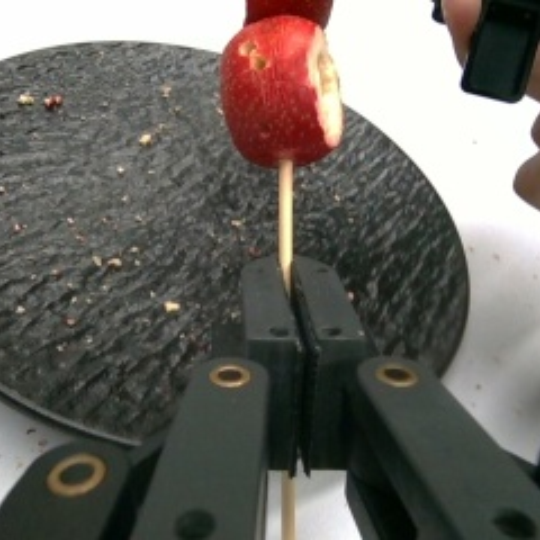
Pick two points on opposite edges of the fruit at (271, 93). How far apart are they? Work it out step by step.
True size ≈ 2.3 cm
Endpoints: (221, 99), (339, 85)
Apparent size = √((339 - 221)² + (99 - 85)²) = 119 px
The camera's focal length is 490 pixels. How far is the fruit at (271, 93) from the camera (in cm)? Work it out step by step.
Distance = focal length · true size / apparent size = 490 · 2.3 / 119 = 9.5 cm
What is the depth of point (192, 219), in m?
0.19
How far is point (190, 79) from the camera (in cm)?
24.1
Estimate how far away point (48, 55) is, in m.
0.21
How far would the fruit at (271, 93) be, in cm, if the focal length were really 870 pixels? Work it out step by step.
Distance = focal length · true size / apparent size = 870 · 2.3 / 119 = 16.8 cm
